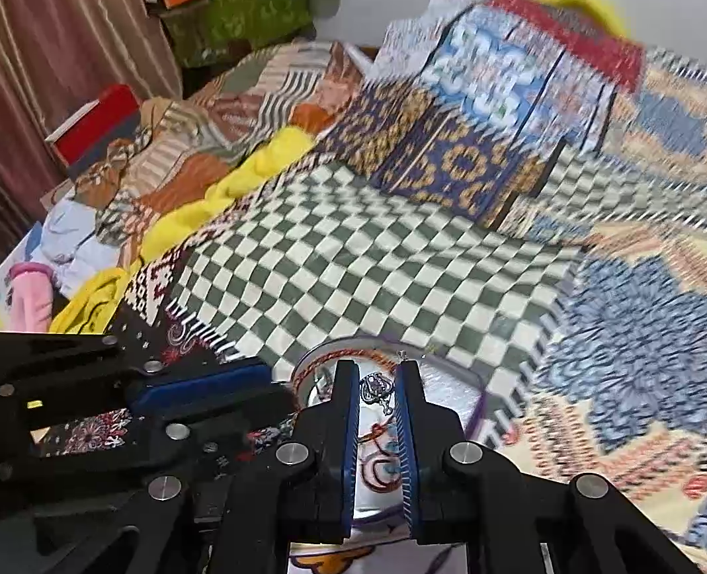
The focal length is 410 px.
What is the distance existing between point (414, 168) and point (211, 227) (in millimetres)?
195

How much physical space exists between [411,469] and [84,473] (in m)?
0.090

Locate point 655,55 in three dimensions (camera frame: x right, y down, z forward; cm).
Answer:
(48.1, -36.8, 43.9)

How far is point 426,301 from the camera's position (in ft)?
0.822

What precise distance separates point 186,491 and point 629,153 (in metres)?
0.469

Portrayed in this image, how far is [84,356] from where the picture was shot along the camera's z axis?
0.450 ft

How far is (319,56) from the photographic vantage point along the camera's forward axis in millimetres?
838

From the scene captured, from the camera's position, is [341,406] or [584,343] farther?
[584,343]

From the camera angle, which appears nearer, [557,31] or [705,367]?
[705,367]

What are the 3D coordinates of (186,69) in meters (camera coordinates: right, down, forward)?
(-0.716, -0.910, 1.453)

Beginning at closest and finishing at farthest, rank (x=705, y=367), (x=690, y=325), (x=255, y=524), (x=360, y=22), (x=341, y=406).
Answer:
(x=255, y=524), (x=341, y=406), (x=705, y=367), (x=690, y=325), (x=360, y=22)

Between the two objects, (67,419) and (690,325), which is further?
(690,325)

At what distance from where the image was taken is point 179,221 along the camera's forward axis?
41.1cm

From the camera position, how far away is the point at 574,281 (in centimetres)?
22.8

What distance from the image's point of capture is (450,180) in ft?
1.163

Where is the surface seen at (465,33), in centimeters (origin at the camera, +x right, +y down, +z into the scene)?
(12.8, -29.2, 39.4)

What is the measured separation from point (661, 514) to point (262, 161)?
20.02 inches

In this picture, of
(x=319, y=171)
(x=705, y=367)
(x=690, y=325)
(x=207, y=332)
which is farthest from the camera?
(x=319, y=171)

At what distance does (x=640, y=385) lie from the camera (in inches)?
7.02

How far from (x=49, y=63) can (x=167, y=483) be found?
1.788 metres

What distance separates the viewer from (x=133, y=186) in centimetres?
68.5

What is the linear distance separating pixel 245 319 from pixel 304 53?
0.833 metres

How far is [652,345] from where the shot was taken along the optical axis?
0.624 ft
